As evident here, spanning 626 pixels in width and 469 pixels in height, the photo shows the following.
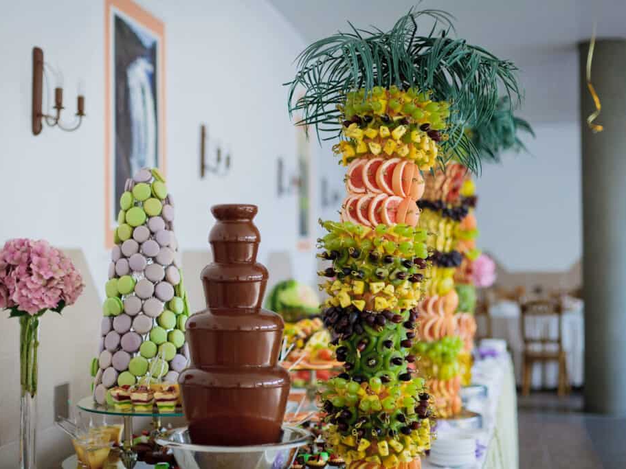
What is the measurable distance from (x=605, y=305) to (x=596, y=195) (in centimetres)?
96

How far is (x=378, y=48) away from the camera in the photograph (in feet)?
6.60

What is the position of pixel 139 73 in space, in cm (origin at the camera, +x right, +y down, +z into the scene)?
(-77, -72, 349)

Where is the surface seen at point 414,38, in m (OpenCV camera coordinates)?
(0.27, -0.53, 2.13)

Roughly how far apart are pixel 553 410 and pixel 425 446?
5.83 m

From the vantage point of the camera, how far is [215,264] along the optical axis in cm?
163

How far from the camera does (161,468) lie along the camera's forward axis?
79.6 inches

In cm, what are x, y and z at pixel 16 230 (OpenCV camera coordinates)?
(-96, -1, 255)

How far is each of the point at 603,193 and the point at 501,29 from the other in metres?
1.70

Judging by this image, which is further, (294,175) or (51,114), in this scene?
(294,175)

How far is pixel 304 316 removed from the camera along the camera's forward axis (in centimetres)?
379

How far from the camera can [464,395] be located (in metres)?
3.52

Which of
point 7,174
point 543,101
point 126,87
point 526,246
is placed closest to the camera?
point 7,174

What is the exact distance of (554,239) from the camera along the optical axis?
1186 centimetres

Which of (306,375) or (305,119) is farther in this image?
(306,375)

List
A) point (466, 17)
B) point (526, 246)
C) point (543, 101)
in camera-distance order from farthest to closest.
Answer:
point (526, 246) > point (543, 101) > point (466, 17)

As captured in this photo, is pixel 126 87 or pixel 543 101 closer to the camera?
pixel 126 87

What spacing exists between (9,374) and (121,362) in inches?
24.2

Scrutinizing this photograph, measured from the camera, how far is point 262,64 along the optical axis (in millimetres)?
5591

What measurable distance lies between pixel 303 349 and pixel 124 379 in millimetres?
1106

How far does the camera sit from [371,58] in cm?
198

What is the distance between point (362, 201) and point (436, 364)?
1.21 metres

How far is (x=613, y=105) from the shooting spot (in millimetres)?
6844
